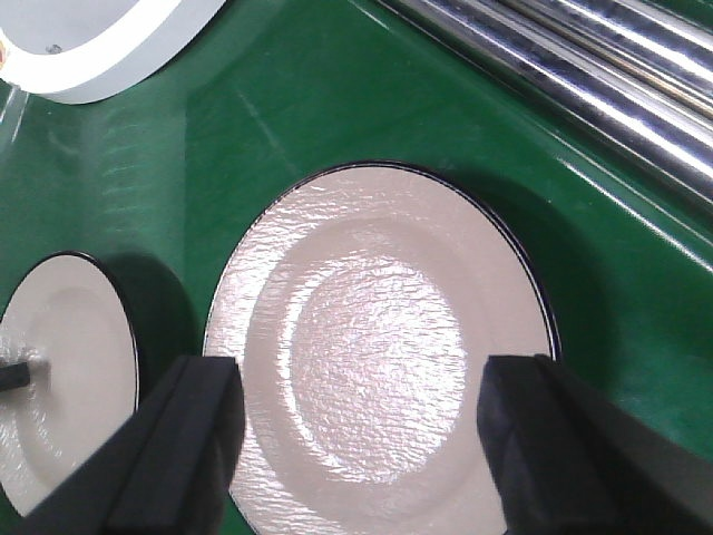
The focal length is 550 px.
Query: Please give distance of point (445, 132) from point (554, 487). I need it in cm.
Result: roughly 26.8 centimeters
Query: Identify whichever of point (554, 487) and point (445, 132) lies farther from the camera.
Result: Farther: point (445, 132)
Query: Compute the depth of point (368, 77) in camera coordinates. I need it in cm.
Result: Somewhere near 36.1 centimeters.
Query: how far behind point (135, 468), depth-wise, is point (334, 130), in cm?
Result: The gap is 28.9 centimeters.
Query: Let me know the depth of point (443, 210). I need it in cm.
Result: Its depth is about 27.7 centimeters.
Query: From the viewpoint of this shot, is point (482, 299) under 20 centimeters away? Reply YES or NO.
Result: NO.
